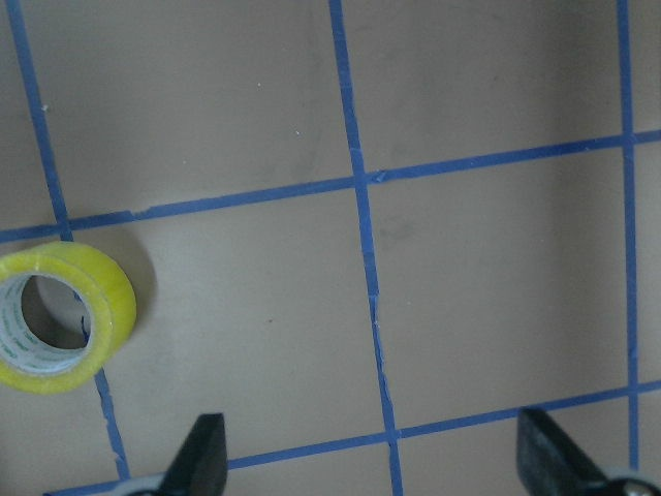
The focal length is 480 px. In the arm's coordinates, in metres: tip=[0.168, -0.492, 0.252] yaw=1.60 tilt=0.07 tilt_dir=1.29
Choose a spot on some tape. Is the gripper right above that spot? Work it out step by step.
Tape: pixel (39, 367)
Spot straight below the gripper: (327, 281)
Gap right in the picture ≈ -0.229 m
Gap up in the picture ≈ -0.056 m
Picture right, in the arm's axes = (cos(yaw), sin(yaw)) = (cos(1.60), sin(1.60)) = (-0.029, 1.000)
Picture up, in the arm's axes = (-sin(yaw), cos(yaw)) = (-1.000, -0.029)
Move = gap right × picture right + gap up × picture up = -0.229 × (-0.029, 1.000) + (-0.056) × (-1.000, -0.029) = (0.063, -0.227) m
Goal = tip + move = (0.168, -0.492) + (0.063, -0.227) = (0.231, -0.719) m
Length of the move = √(0.063² + (-0.227)²) = 0.236 m
Lined up (within 0.02 m)? 0.236 ≥ 0.02, so no
